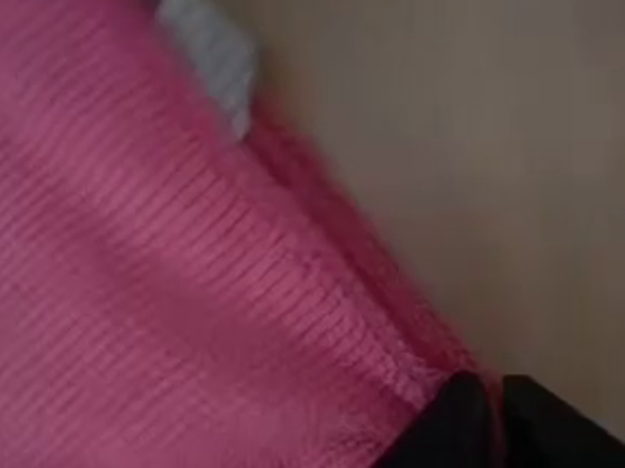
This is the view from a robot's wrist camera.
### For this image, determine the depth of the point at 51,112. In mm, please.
Somewhere near 117 mm.

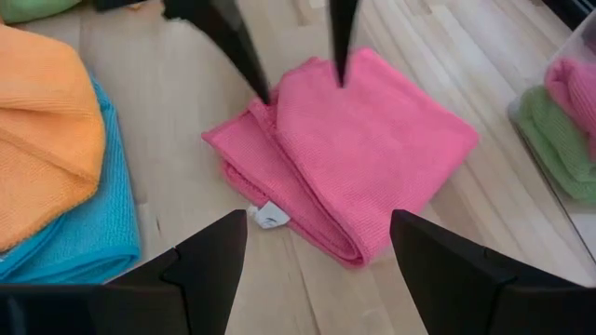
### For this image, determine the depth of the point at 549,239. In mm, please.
Somewhere near 234 mm.

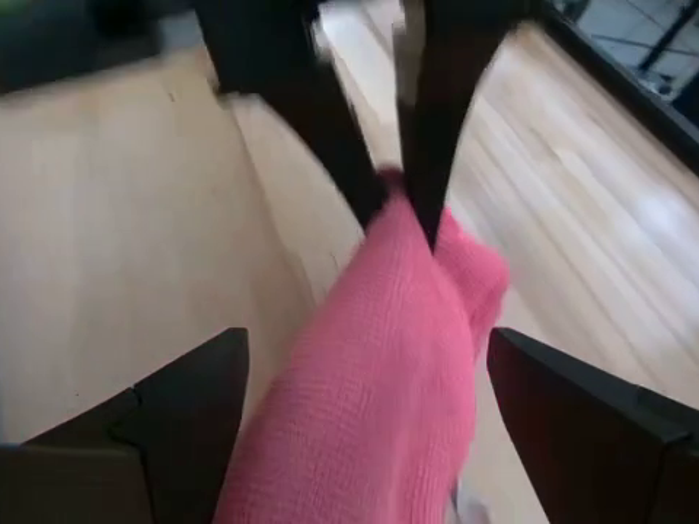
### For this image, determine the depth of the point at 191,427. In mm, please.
Somewhere near 72 mm.

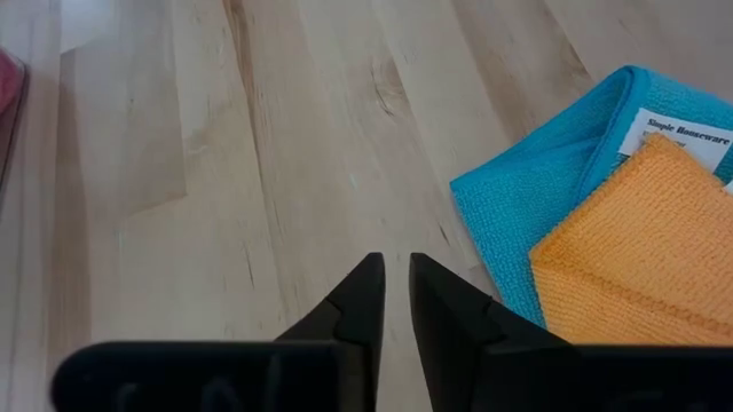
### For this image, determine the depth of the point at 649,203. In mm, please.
Somewhere near 146 mm.

